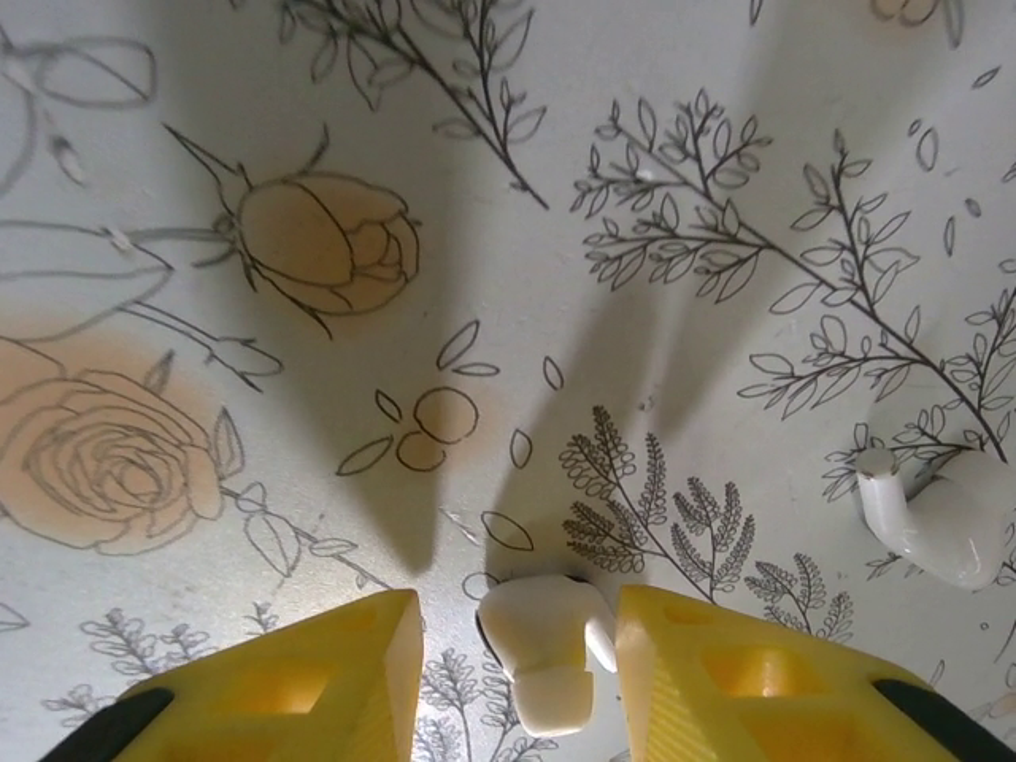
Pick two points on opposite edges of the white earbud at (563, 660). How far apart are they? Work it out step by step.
Physical size ≈ 2.3 cm
Edges: (527, 577), (589, 719)
Size in pixels = sqrt((589 - 527)^2 + (719 - 577)^2) = 155 px
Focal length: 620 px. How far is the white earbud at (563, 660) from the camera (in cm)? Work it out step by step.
Depth = focal length * physical size / size in pixels = 620 * 2.3 / 155 = 9.2 cm
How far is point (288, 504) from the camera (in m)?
0.08
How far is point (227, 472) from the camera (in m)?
0.08
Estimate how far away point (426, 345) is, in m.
0.08
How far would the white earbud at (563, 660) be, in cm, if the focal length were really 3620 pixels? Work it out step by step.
Depth = focal length * physical size / size in pixels = 3620 * 2.3 / 155 = 53.7 cm
